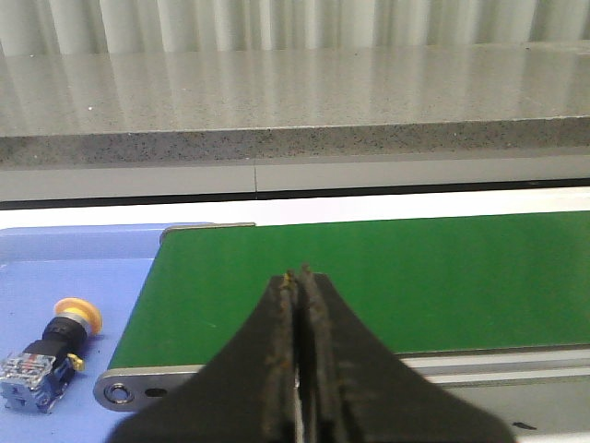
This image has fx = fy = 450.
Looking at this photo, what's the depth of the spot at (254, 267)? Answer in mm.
approximately 327 millimetres
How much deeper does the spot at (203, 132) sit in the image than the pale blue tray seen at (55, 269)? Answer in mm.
approximately 91 millimetres
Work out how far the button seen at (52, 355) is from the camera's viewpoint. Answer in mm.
approximately 308 millimetres
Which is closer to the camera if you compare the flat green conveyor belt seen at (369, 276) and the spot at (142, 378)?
the spot at (142, 378)
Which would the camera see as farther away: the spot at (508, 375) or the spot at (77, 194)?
the spot at (77, 194)
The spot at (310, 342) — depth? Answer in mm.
approximately 94 millimetres
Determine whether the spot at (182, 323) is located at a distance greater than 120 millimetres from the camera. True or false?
true
